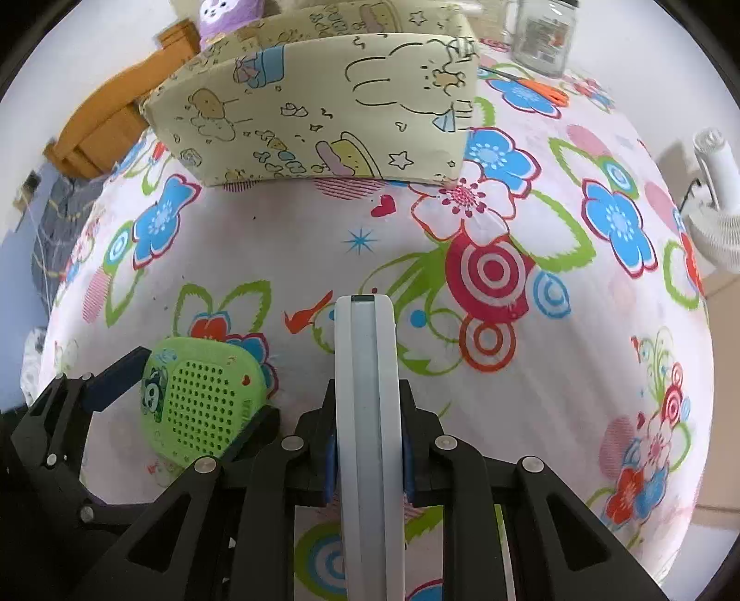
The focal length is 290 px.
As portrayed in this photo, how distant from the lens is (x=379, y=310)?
0.310 ft

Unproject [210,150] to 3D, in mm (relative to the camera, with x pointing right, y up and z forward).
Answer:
(-103, 109, 142)

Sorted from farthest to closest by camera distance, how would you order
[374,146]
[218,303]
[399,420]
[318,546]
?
[218,303]
[374,146]
[318,546]
[399,420]

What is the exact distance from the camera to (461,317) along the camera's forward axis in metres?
0.135

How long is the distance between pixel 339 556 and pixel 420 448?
0.090 meters

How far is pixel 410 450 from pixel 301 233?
0.133m

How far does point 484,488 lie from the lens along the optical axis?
0.056m

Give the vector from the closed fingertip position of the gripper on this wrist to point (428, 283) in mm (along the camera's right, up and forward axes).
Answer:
(30, 54, 13)

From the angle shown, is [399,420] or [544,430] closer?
[399,420]

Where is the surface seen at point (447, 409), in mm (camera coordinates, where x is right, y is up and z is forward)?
(37, -43, 122)

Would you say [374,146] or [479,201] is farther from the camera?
[479,201]

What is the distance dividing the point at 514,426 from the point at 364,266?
11.2 cm

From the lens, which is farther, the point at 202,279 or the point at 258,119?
the point at 202,279

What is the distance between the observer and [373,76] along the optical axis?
0.090 meters

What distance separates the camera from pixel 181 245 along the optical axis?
0.173 m

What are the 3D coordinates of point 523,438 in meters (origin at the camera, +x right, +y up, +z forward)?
(0.074, -0.058, 0.113)

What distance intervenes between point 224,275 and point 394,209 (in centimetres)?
11.1

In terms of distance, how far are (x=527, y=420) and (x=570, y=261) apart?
0.095m

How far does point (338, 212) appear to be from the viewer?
0.162 m

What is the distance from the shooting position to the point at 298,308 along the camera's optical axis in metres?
0.146

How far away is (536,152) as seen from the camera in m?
0.164

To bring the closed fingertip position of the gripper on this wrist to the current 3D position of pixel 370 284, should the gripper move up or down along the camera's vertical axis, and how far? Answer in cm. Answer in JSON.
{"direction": "up", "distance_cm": 5.3}

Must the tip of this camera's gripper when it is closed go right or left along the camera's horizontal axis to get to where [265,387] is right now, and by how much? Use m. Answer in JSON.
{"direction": "left", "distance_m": 0.051}

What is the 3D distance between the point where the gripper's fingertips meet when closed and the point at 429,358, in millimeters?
33

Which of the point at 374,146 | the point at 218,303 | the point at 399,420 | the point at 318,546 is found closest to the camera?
the point at 399,420

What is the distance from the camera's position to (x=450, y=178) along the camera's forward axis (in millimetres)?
146

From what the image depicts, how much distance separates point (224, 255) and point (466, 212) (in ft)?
0.499
